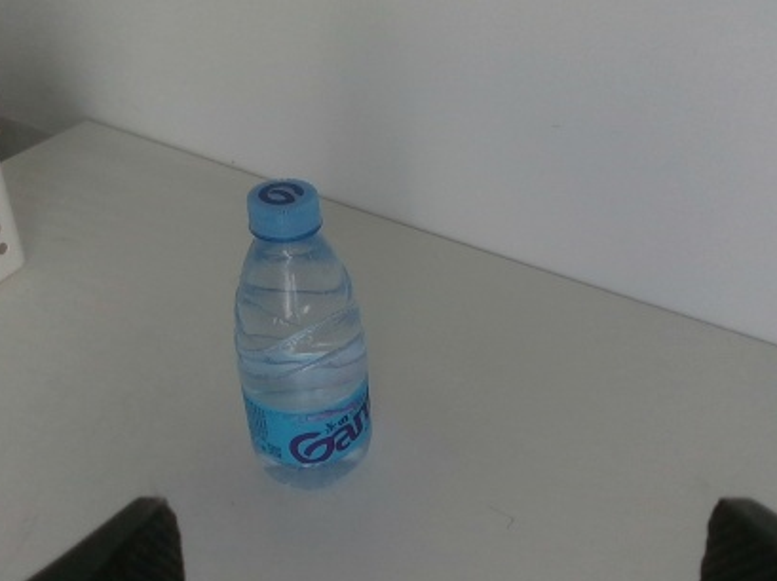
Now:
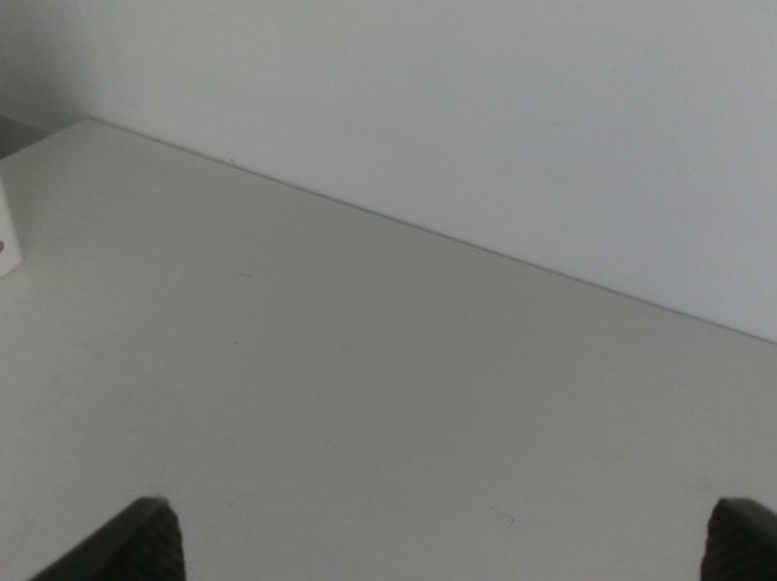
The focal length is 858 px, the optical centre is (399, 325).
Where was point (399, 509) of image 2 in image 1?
[400, 510]
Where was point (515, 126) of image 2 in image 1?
[516, 128]
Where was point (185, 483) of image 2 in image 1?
[186, 483]
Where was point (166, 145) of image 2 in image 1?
[168, 147]
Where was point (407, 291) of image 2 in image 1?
[408, 292]
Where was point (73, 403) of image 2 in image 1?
[74, 404]
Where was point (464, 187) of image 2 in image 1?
[465, 188]
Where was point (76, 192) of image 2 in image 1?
[79, 194]
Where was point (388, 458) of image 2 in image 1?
[389, 459]
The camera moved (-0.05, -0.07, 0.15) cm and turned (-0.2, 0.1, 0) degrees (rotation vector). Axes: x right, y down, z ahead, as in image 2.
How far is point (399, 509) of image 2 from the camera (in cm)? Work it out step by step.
Same point in image 1: (400, 510)
Lens distortion: small
Without the rotation = (400, 510) rotated by (0.2, -0.1, 0) degrees = (399, 507)
Disparity in y = 507 - 509 = -2 px, too small to triangulate
Estimated depth ~ 45.3 cm
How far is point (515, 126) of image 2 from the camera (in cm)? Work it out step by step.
Same point in image 1: (516, 128)
Lens distortion: small
Without the rotation = (516, 128) rotated by (0.2, -0.1, 0) degrees = (515, 125)
Disparity in y = 125 - 126 = -1 px, too small to triangulate
Estimated depth ~ 55.6 cm
